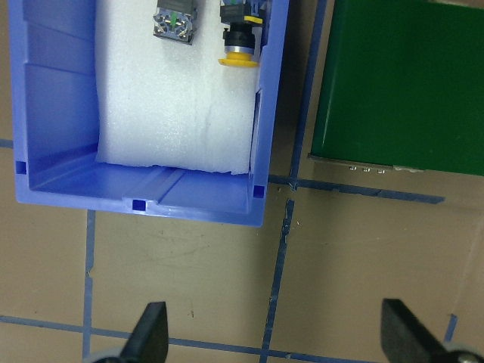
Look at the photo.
(1) How far is it, along the gripper's heading, from the fingertips to the yellow-capped button near (239, 37) (centimetres)?
Solution: About 19.0 cm
(2) In the gripper's own coordinates, how far up or down is the yellow-capped button near (239, 37) from its approach axis (centimetres)?
Solution: 17.4 cm up
(3) What's the lateral misalignment of the yellow-capped button near (239, 37) relative to the jaws (centimetres)?
Solution: 1.8 cm left
